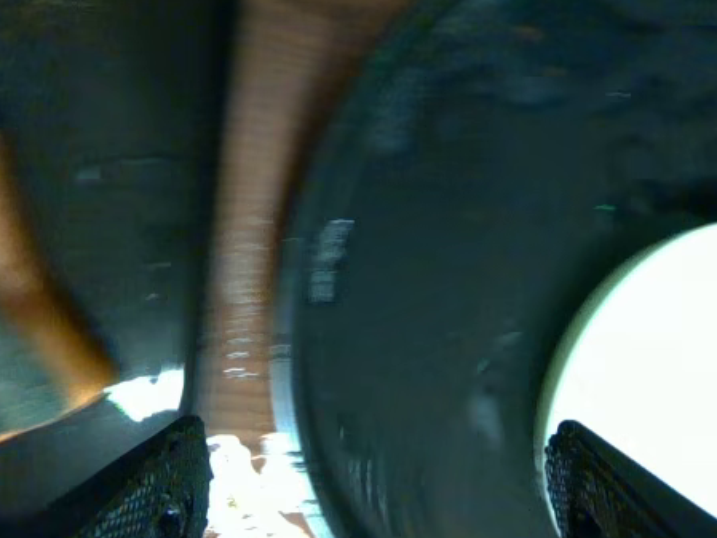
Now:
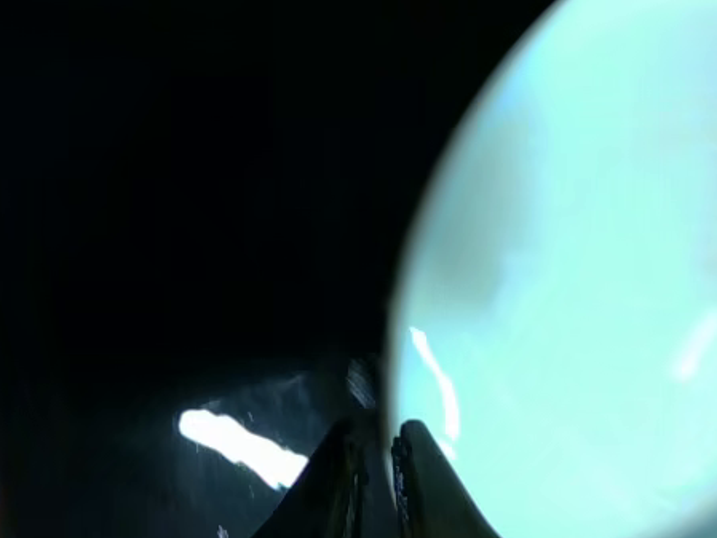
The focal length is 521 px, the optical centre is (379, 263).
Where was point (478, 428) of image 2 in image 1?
[617, 312]
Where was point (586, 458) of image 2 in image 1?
[664, 354]
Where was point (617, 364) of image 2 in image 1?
[689, 303]
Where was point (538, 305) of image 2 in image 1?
[658, 256]
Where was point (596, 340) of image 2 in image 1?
[681, 285]
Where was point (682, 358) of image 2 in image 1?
out of view
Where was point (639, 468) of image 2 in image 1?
[689, 373]
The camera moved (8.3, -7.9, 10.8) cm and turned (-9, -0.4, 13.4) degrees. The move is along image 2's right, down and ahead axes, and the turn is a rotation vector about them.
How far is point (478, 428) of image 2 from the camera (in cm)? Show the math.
Same point in image 1: (617, 312)
Lens distortion: small
Corrected for the turn = (617, 312) rotated by (9, 0.4, -13.4) degrees = (618, 173)
Parallax in y = 173 − 428 = -255 px
Pixels from centre = 173 − 263 = -90 px
Depth = (focal length × move down − pixels from centre × move ahead) ÷ parallax = (521 × (-7.9) − (-90) × 10.8) ÷ (-255) = (-4115.9 − (-972)) ÷ (-255) = -3143.9 ÷ (-255) = 12.3 cm
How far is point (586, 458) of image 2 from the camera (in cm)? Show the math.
Same point in image 1: (664, 354)
Lens distortion: small
Corrected for the turn = (664, 354) rotated by (9, 0.4, -13.4) degrees = (671, 204)
Parallax in y = 204 − 458 = -254 px
Pixels from centre = 204 − 263 = -59 px
Depth = (focal length × move down − pixels from centre × move ahead) ÷ parallax = (521 × (-7.9) − (-59) × 10.8) ÷ (-254) = (-4115.9 − (-637.2)) ÷ (-254) = -3478.7 ÷ (-254) = 13.7 cm
